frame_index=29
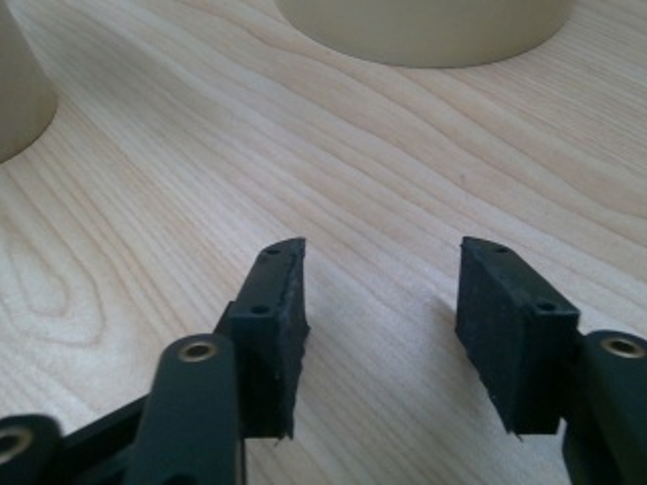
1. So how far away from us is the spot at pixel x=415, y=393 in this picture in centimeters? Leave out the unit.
10.0
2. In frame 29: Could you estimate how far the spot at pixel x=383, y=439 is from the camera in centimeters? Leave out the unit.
9.5
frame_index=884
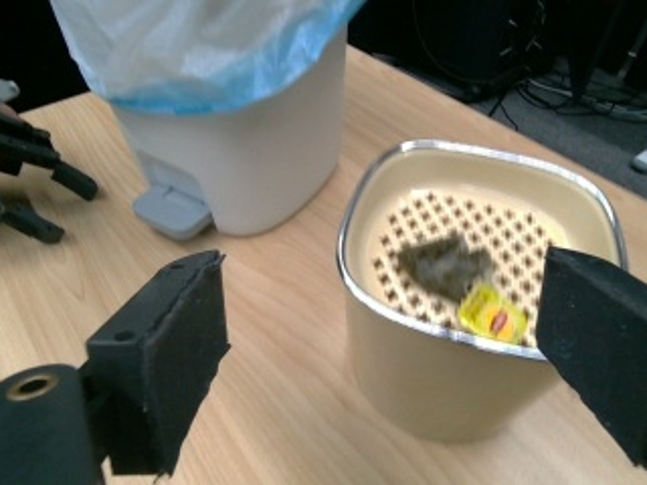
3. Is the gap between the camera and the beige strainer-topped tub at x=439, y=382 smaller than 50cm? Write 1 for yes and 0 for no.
1
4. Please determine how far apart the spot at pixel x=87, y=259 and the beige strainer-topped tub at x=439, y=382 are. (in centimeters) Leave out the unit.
31.7
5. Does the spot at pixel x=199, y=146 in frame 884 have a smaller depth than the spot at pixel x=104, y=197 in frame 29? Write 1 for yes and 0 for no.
0
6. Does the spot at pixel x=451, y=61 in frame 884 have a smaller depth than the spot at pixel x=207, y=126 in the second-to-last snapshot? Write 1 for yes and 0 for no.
0
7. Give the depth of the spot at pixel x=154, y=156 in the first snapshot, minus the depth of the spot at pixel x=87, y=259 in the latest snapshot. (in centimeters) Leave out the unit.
-24.6
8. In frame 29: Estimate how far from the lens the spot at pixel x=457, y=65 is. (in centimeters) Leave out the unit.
15.8
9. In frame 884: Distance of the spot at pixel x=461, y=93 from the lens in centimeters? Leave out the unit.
182.7
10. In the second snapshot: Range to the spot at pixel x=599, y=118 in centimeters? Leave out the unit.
174.3
